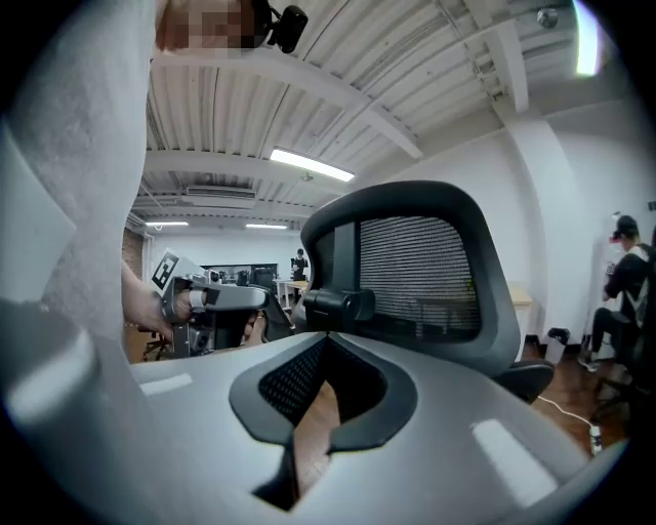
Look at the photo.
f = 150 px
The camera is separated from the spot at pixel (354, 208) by 0.17 m.
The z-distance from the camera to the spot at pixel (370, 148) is 2.16 m.
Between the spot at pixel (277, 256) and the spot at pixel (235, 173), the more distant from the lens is the spot at pixel (277, 256).
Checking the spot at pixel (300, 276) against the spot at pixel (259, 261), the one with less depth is the spot at pixel (300, 276).
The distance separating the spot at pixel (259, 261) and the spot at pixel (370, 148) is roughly 4.24 m.
